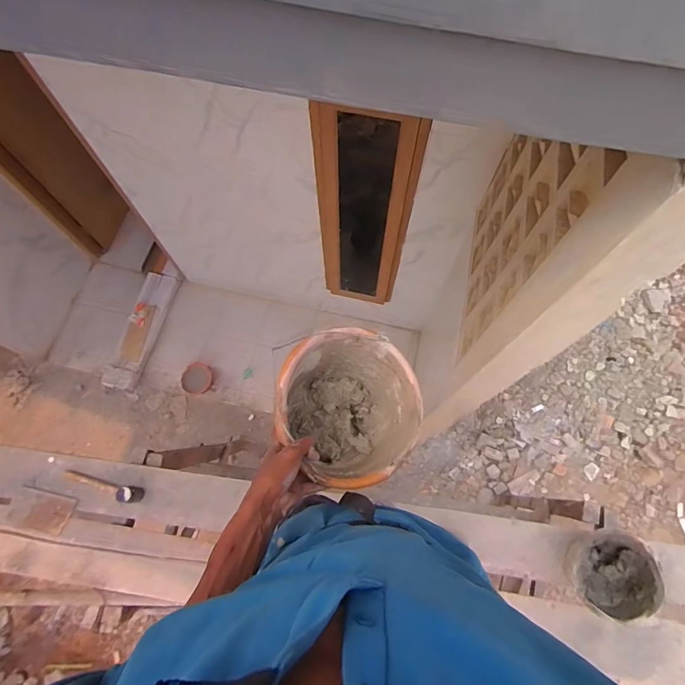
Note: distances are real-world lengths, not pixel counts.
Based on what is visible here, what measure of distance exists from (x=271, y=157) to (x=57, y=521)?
1914 mm

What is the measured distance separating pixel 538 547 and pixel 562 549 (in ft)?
0.249

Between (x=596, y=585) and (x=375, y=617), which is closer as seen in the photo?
(x=375, y=617)

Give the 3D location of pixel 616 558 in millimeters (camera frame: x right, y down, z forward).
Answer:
(867, 683, 1337)

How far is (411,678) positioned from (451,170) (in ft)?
6.373

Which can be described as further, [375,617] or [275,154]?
[275,154]

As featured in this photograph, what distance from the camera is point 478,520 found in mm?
1458

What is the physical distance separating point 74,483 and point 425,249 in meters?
2.086

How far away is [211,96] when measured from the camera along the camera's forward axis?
184.8cm

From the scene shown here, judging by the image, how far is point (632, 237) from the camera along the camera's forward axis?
60.1 cm

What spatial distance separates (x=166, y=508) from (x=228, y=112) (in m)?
1.712

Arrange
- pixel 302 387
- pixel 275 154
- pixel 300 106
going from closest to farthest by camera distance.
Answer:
pixel 302 387
pixel 300 106
pixel 275 154

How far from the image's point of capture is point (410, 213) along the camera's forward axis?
2.224 meters

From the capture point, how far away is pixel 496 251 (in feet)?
5.081

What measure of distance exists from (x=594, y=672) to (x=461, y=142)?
1.814 m

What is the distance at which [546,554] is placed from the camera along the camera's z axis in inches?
55.54

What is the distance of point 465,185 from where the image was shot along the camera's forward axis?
6.297 feet

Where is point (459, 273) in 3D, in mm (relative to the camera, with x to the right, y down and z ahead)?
(733, -432, 2639)

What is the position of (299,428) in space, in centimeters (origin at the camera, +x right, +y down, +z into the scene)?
(-7.7, 15.5, 76.6)

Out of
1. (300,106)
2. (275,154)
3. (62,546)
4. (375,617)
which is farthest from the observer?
(275,154)

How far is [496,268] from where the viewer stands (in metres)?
1.497

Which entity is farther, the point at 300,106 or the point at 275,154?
the point at 275,154

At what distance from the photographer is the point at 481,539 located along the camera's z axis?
1431mm
